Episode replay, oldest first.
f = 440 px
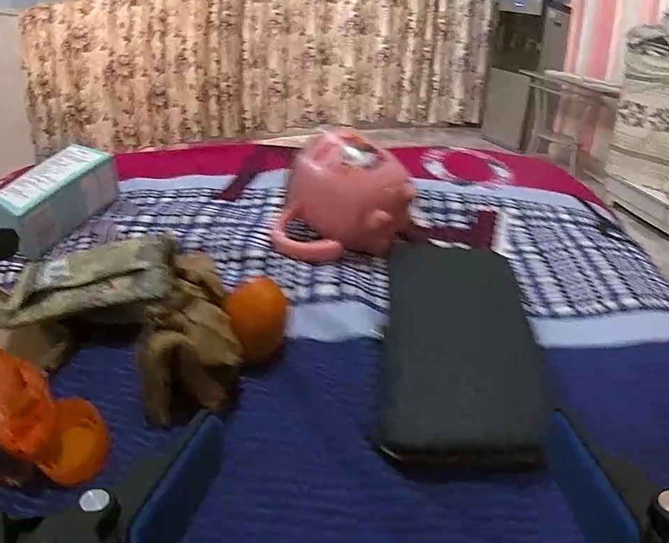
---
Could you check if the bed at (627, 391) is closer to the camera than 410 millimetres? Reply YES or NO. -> YES.
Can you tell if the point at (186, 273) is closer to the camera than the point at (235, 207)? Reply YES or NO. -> YES.
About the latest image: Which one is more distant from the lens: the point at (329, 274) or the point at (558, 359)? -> The point at (329, 274).
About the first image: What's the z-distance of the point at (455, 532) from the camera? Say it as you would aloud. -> One hundred thirty-three millimetres.
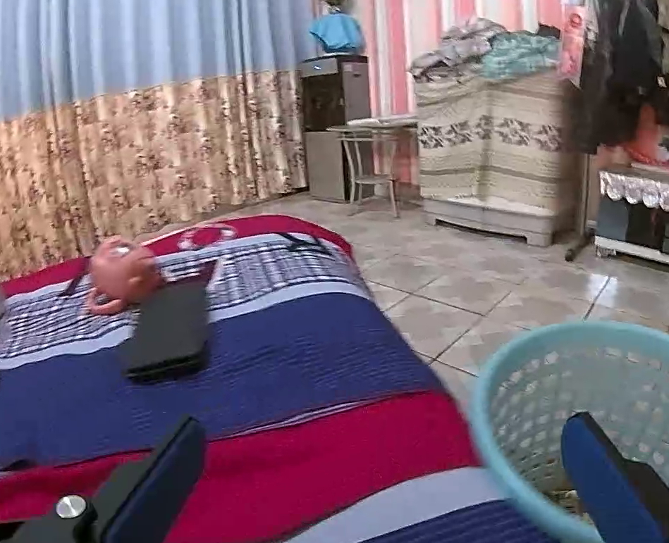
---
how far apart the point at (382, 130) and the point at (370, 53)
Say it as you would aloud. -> Six hundred seventy-three millimetres.
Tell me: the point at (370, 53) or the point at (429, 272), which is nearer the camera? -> The point at (429, 272).
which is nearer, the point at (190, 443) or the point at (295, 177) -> The point at (190, 443).
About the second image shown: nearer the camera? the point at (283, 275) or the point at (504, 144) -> The point at (283, 275).
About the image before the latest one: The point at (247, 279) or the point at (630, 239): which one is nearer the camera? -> The point at (247, 279).
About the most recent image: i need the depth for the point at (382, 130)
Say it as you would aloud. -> Two thousand five hundred seventy-two millimetres.
